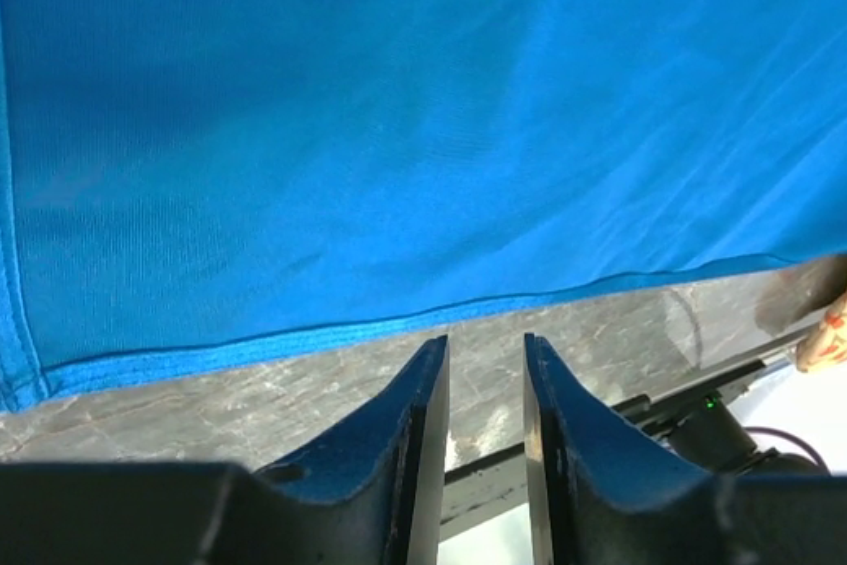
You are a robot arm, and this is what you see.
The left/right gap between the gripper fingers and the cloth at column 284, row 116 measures 5 cm to the left.
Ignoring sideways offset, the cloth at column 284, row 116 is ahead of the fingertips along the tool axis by 4 cm.
